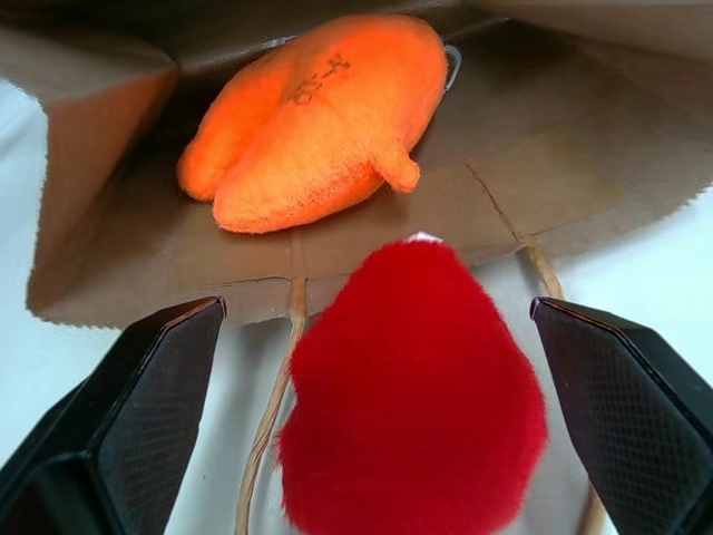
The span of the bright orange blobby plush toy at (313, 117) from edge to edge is 4 inches.
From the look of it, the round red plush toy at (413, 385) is 4 inches from the camera.
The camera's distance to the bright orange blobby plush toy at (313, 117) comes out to 6 inches.
